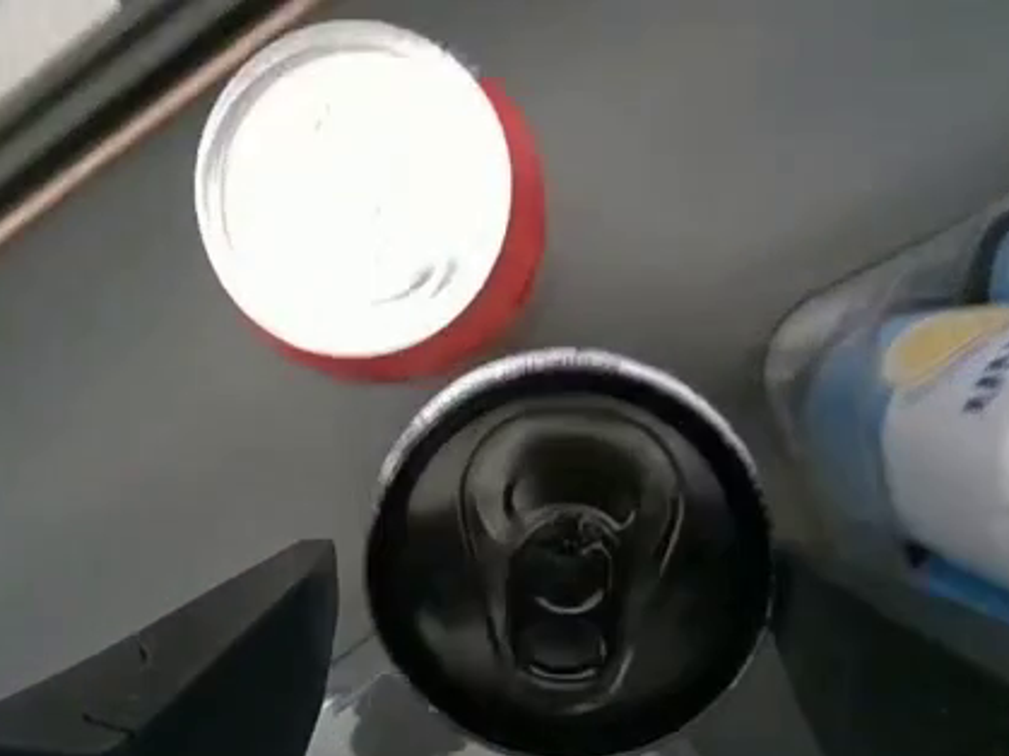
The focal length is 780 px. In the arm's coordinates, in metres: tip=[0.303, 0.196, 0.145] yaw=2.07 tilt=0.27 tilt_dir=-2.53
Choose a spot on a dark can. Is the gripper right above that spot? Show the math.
Dark can: at (569, 559)
Spot straight below the gripper: (565, 576)
Gap right in the picture ~ -0.001 m
Gap up in the picture ~ 0.005 m
Picture right, in the arm's axes = (cos(yaw), sin(yaw)) = (cos(2.07), sin(2.07)) = (-0.479, 0.878)
Picture up, in the arm's axes = (-sin(yaw), cos(yaw)) = (-0.878, -0.479)
Move = gap right * picture right + gap up * picture up = -0.001 * (-0.479, 0.878) + 0.005 * (-0.878, -0.479) = (-0.004, -0.003) m
Target = tip + move = (0.303, 0.196) + (-0.004, -0.003) = (0.299, 0.193) m
Distance to move = sqrt((-0.004)**2 + (-0.003)**2) = 0.005 m
Lined up (within 0.02 m)? 0.005 < 0.02, so yes
